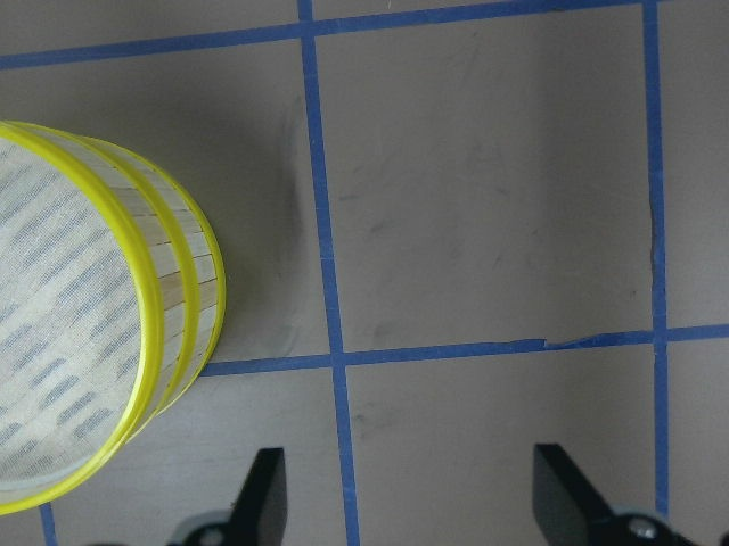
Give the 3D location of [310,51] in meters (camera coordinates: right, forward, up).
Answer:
(-0.042, 0.366, 0.152)

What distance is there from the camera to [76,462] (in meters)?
0.306

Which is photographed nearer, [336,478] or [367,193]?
[367,193]

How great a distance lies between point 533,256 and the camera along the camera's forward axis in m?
0.378

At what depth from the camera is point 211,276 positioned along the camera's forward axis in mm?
355

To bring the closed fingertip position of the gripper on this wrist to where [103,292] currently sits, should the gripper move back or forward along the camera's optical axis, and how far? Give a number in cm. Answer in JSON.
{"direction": "forward", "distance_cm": 14.0}

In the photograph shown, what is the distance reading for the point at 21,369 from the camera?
0.308 metres

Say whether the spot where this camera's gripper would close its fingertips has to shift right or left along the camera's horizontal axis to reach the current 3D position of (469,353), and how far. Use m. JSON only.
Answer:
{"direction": "right", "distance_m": 0.062}

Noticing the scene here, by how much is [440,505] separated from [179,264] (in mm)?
266

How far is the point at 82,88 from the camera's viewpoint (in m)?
0.374

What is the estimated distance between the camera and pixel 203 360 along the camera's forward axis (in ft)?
1.212

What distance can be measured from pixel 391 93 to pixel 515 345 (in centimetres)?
20.2

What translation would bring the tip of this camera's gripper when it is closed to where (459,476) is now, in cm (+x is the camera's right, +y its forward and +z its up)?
(5.6, 24.1, -9.7)

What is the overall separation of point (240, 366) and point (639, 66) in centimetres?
35.5

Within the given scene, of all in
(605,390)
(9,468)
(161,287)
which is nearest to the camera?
(161,287)

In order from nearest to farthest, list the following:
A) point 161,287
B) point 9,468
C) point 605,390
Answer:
point 161,287
point 9,468
point 605,390

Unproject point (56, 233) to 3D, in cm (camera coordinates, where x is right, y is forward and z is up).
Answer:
(-17.8, 29.6, 2.0)

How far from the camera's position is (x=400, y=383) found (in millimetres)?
393

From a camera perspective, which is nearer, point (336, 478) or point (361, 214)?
point (361, 214)

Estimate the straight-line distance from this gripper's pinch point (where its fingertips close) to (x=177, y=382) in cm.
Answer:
20.7

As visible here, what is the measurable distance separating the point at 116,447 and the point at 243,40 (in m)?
0.273

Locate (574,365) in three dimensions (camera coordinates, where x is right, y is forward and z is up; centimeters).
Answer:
(14.9, 38.7, -7.1)

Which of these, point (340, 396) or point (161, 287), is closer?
point (161, 287)

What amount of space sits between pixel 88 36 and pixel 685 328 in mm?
475

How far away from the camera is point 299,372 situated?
394mm

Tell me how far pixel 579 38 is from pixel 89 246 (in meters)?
0.340

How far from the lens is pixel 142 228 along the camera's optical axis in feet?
0.919
